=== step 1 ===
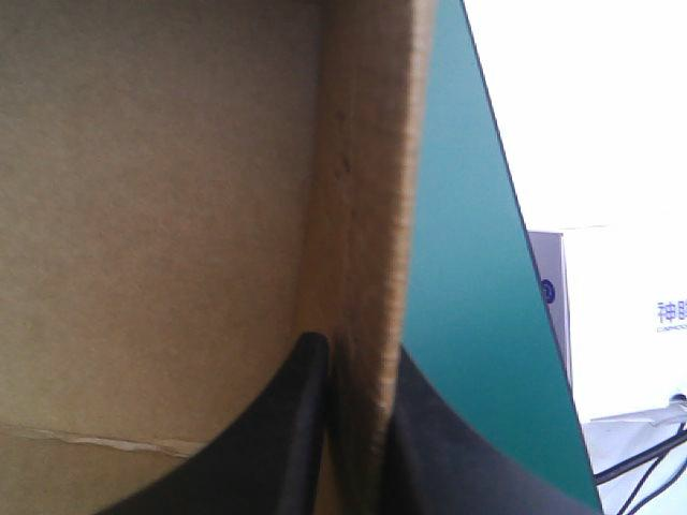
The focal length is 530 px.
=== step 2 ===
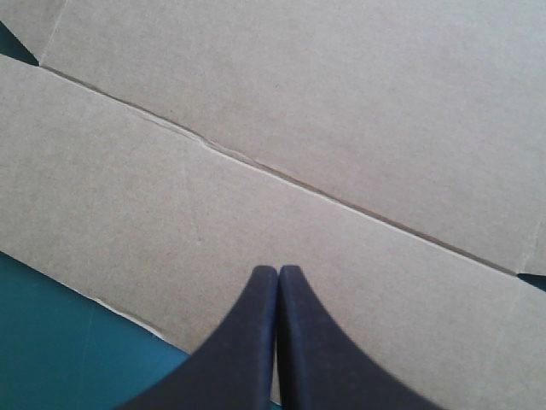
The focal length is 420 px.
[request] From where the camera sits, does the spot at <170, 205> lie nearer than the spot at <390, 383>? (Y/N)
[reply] N.
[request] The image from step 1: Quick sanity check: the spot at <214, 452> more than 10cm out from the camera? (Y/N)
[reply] N.
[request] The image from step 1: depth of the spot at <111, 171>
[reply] Around 17.3cm.
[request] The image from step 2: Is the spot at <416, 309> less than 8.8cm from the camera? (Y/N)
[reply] N.
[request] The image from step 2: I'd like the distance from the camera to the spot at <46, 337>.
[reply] Somewhere near 21.5cm.
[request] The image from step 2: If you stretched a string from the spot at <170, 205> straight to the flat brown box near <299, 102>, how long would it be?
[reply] That's roughly 9.9cm.
